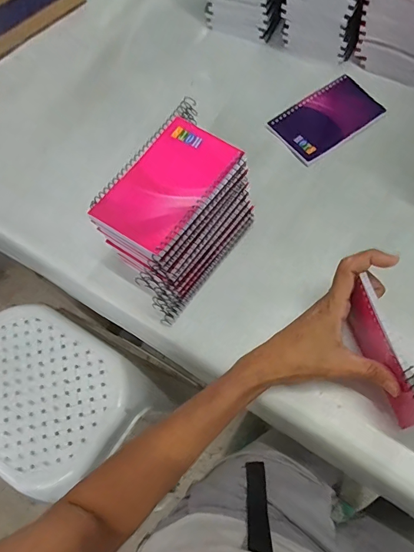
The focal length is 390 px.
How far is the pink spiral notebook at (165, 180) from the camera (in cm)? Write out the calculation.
Edges: (213, 135), (113, 243)
Actual size ≈ 13.2 cm
Apparent size = √((213 - 113)² + (243 - 135)²) = 147 px
Distance = focal length · actual size / apparent size = 390 · 13.2 / 147 = 35.0 cm
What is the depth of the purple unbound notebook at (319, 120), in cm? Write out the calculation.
Edges: (285, 145), (365, 91)
Actual size ≈ 12.3 cm
Apparent size = √((365 - 285)² + (145 - 91)²) = 97 px
Distance = focal length · actual size / apparent size = 390 · 12.3 / 97 = 49.5 cm
